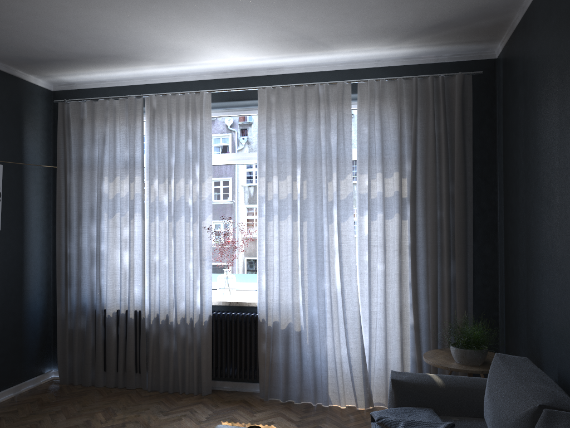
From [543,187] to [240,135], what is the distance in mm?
2847

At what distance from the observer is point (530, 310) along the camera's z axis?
3233mm

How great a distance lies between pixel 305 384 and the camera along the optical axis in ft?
14.1

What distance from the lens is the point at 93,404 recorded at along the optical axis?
428cm

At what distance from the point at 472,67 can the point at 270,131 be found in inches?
71.6

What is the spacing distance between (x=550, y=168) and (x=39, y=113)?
4544 mm

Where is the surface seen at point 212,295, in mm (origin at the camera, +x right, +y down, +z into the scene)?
(-716, 732, 4902)

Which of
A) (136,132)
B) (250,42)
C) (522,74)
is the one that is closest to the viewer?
(522,74)

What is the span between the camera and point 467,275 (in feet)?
13.2

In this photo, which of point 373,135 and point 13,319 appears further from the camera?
point 13,319

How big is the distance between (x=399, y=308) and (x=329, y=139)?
156cm

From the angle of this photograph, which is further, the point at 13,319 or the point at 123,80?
the point at 123,80

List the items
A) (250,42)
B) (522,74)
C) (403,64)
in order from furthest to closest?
(403,64) → (250,42) → (522,74)

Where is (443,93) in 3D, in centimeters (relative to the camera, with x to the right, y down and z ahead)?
(130, -106, 406)

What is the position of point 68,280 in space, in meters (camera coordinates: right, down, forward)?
(-2.13, 0.57, 4.86)

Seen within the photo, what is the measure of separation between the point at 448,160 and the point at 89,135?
334cm

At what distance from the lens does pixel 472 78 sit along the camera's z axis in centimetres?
422

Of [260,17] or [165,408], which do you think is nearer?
[260,17]

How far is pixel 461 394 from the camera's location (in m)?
2.91

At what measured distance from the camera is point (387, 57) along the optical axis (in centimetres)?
431

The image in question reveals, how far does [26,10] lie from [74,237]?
2172mm

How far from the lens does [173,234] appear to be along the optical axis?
14.9ft

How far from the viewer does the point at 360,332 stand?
4199 mm
